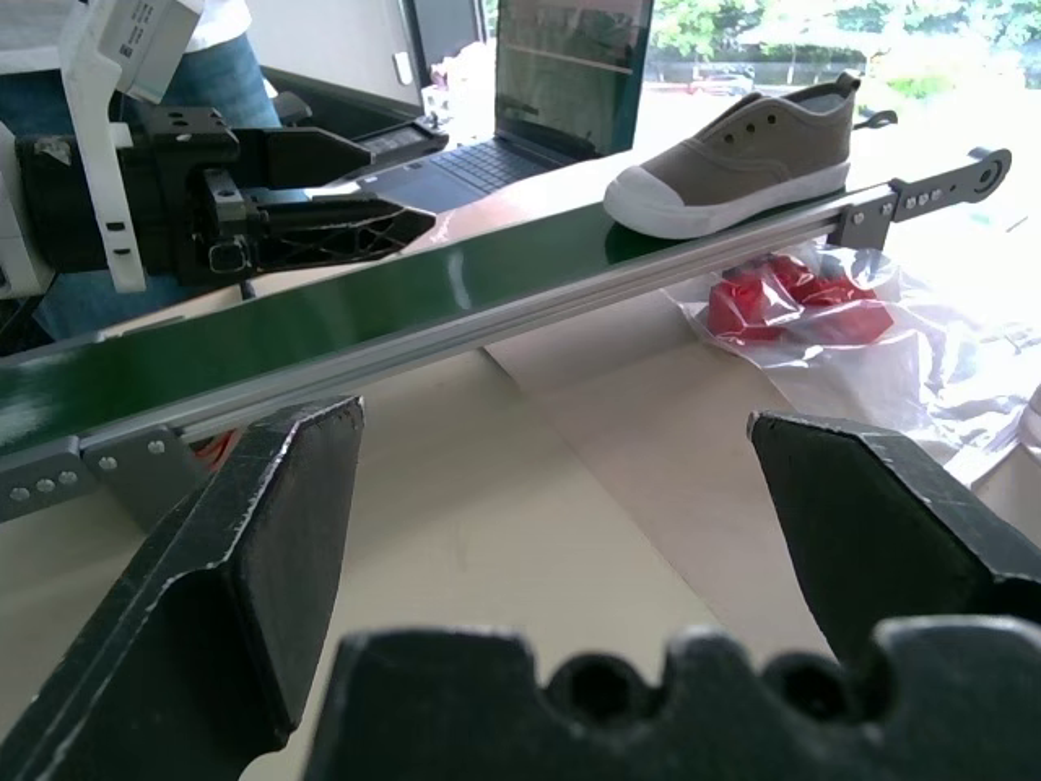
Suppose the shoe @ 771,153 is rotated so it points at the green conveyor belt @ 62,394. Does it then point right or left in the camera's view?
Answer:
left
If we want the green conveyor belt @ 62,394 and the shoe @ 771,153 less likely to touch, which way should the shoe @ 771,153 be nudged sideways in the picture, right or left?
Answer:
right
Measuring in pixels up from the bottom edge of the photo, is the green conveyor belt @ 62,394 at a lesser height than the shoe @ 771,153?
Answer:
yes
